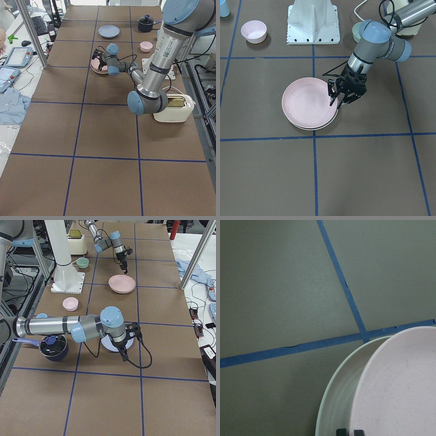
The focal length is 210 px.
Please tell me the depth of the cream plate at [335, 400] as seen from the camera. Close to 0.210 m.
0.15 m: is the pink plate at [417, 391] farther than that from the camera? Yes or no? Yes.
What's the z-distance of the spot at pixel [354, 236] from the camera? About 0.358 m.
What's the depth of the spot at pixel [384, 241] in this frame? Roughly 0.374 m from the viewpoint.
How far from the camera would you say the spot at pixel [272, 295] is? It's 0.270 m away.
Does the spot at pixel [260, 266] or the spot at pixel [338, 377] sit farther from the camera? The farther one is the spot at pixel [260, 266].
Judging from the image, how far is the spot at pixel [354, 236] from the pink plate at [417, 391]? Looks like 0.269 m.
